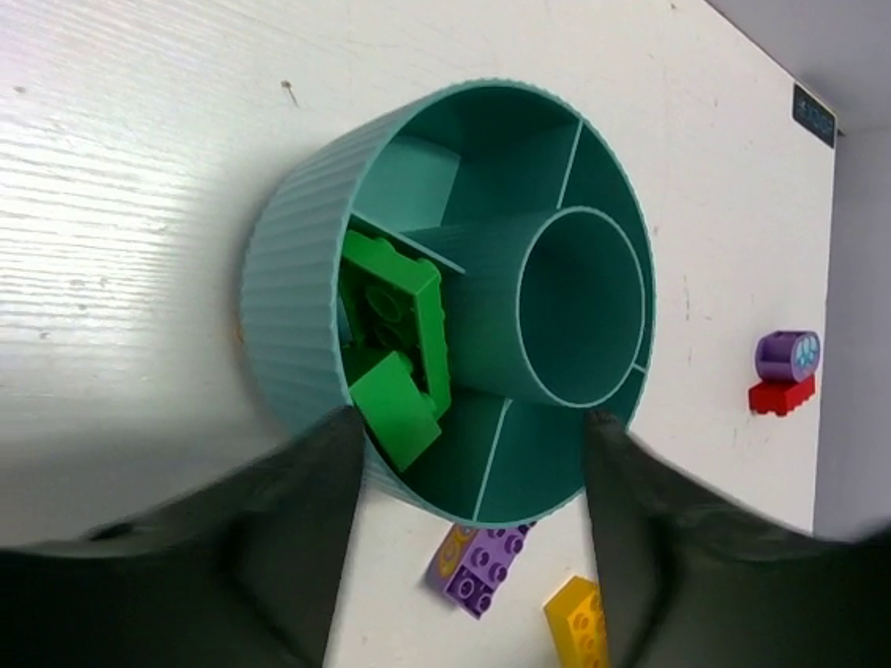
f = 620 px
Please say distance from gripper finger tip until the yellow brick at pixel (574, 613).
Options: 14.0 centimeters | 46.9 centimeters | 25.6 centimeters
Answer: 25.6 centimeters
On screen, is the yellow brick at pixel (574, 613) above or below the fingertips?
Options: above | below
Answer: below
